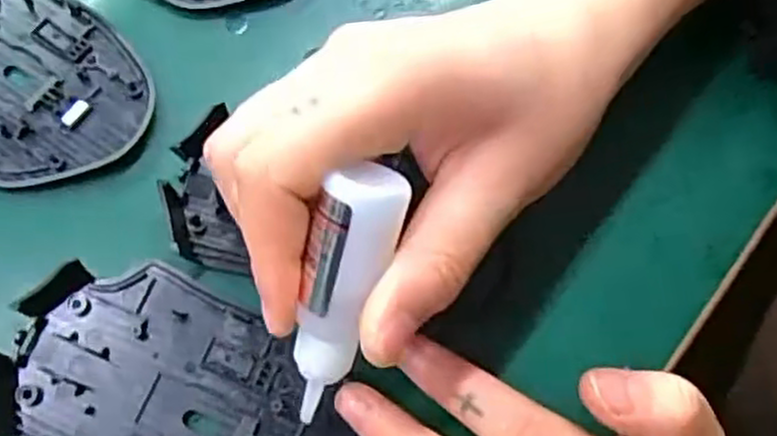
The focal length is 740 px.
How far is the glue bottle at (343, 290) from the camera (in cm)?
19.2
